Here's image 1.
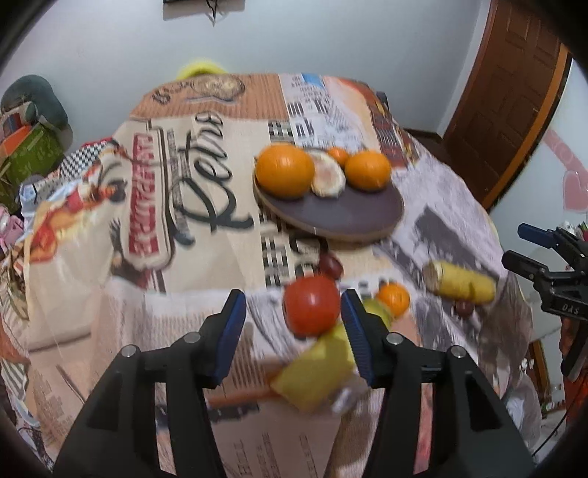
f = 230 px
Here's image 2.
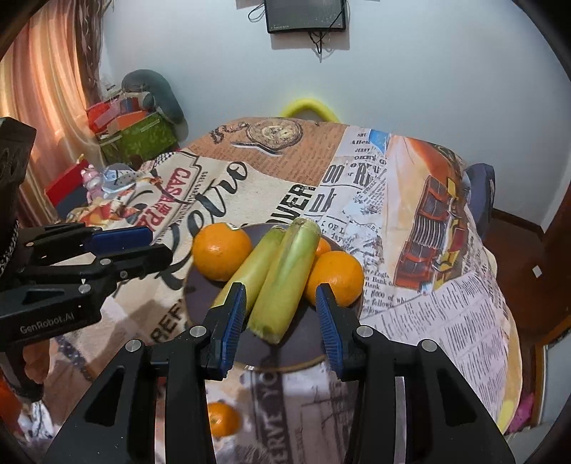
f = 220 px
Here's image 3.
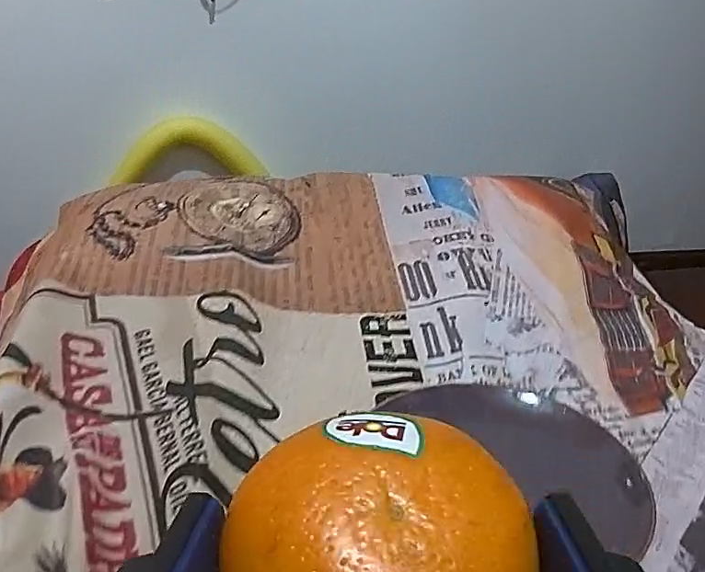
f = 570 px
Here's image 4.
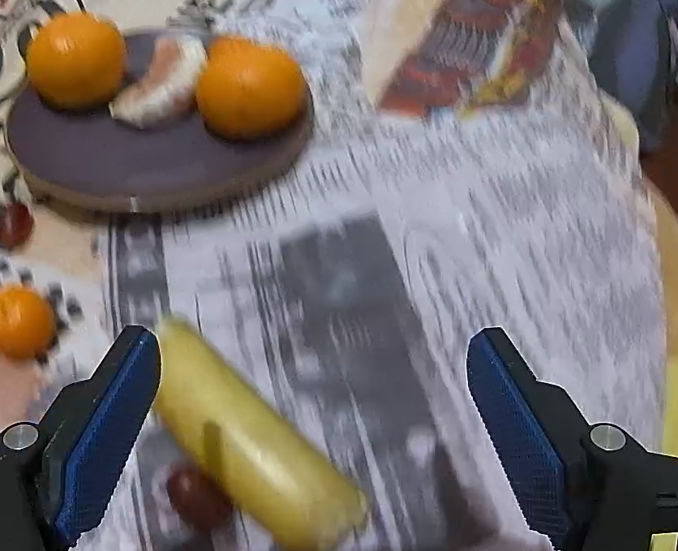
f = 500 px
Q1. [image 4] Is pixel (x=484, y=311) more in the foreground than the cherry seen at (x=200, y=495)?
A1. No.

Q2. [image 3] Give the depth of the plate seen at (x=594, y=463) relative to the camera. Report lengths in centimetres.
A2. Roughly 34.2 centimeters.

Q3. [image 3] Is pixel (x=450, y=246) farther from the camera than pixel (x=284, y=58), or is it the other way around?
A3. Pixel (x=284, y=58).

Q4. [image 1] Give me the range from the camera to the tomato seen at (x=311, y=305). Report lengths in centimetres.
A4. Roughly 15.7 centimeters.

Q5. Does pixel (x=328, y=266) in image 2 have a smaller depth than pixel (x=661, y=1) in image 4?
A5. Yes.

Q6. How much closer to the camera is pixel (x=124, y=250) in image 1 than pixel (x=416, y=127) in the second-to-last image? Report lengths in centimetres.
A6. 122.9 centimeters.

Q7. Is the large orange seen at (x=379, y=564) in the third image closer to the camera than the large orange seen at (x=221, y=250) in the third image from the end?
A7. Yes.

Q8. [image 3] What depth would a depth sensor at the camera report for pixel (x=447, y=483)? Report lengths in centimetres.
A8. Roughly 9.4 centimeters.

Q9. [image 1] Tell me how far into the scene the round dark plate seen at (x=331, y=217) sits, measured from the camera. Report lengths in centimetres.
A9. Roughly 25.4 centimeters.

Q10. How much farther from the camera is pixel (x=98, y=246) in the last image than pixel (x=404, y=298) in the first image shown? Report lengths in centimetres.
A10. 5.2 centimeters.

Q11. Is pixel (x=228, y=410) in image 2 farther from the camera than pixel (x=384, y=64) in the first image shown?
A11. No.

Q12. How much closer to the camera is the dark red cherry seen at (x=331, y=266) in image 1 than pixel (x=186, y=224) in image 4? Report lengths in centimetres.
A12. 3.8 centimeters.

